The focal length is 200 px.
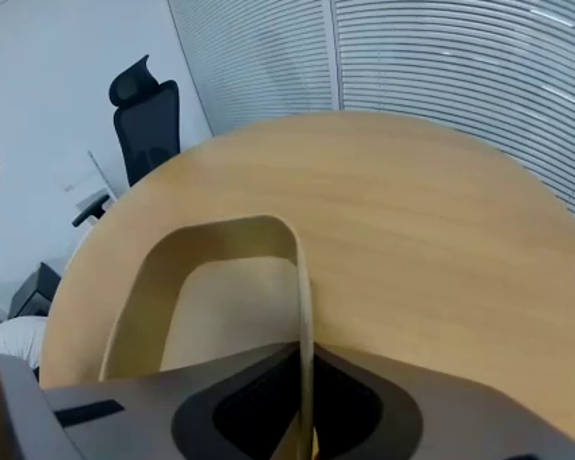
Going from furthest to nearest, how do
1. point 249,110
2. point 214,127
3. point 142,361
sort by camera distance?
point 214,127 > point 249,110 > point 142,361

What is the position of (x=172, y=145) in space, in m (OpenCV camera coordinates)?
(-0.488, -0.356, 0.785)

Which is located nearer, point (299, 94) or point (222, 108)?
point (299, 94)

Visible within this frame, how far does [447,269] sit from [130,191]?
67.9 centimetres

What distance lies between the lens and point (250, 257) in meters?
0.173

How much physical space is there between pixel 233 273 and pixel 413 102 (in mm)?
710

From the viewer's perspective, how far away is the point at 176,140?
77.6 cm

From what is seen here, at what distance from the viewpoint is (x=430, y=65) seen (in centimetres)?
40.8

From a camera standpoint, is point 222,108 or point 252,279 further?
point 222,108

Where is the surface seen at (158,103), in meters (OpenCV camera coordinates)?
(-0.540, -0.523, 0.713)

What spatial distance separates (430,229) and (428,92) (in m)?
0.571

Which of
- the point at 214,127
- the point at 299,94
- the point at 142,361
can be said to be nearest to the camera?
the point at 142,361

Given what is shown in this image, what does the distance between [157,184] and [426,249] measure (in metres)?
0.544

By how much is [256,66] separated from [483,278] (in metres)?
1.079

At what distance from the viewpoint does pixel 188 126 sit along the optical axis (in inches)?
47.41

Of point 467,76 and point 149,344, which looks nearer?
point 149,344

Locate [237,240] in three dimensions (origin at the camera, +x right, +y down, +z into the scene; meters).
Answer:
(-0.041, 0.008, 0.165)

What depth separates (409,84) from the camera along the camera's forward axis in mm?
487

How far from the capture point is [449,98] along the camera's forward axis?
0.430 meters

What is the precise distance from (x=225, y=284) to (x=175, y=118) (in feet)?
2.816

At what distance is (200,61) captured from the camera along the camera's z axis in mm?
962

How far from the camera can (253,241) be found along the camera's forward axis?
16.4cm

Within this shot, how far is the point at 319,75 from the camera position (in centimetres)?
65.8
